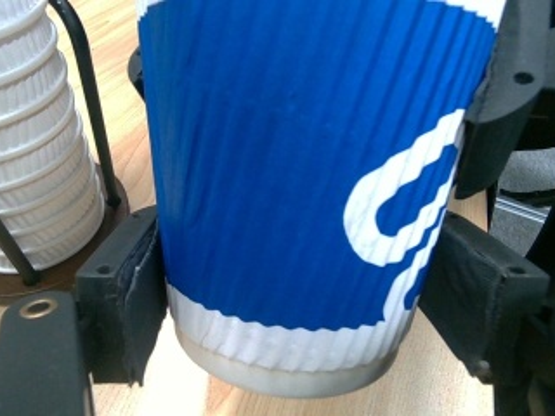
Of the surface at (70, 316) and the surface at (99, 125), the one sitting further away is the surface at (99, 125).
The z-distance from the camera to the cup at (299, 174) is 5.6 cm.
The segment joining the cup at (299, 174) and the surface at (2, 269) has a length of 19.6 cm.
